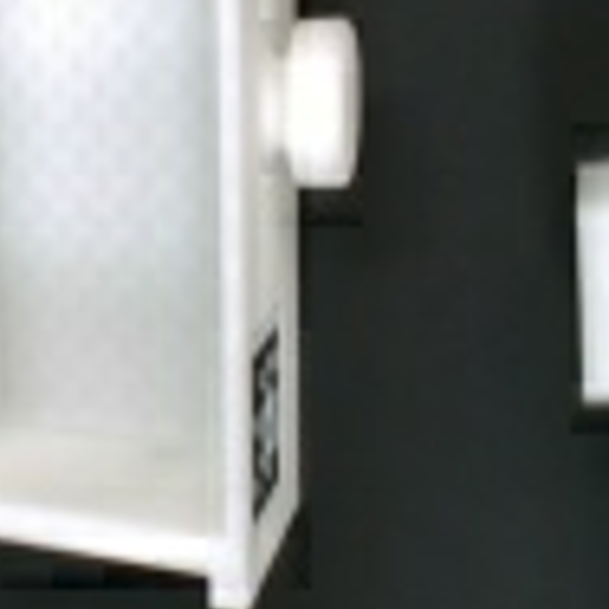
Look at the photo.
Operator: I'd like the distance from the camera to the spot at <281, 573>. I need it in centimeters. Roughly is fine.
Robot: It's roughly 25 centimeters from the lens.
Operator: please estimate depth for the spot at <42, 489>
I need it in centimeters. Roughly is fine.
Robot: Maybe 23 centimeters.
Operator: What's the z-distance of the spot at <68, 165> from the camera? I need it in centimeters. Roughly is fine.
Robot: The depth is 25 centimeters.
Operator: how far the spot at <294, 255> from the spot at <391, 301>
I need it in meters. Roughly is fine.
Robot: Close to 0.02 meters.
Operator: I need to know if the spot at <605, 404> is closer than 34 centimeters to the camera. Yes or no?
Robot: yes
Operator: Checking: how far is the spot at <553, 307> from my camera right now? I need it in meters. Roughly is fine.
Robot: The depth is 0.23 meters.
